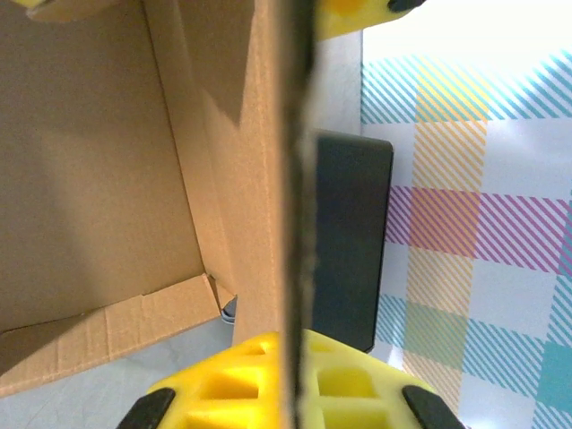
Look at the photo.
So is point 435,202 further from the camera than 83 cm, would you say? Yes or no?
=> No.
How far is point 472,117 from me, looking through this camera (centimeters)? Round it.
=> The depth is 43 cm.
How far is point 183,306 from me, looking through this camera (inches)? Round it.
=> About 9 in from the camera.
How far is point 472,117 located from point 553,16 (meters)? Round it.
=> ~0.12 m
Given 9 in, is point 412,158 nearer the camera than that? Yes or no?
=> No.
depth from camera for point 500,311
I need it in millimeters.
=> About 454 mm from the camera.
